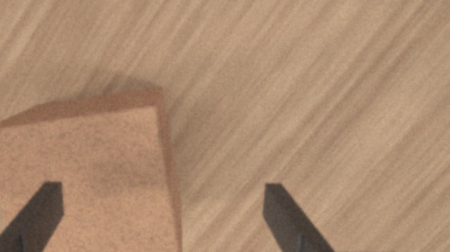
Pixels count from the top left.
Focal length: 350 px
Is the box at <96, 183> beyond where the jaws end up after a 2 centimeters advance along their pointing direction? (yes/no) No.
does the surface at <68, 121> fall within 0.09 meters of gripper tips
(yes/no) Yes.
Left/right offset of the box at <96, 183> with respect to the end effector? Left 1.1 inches.
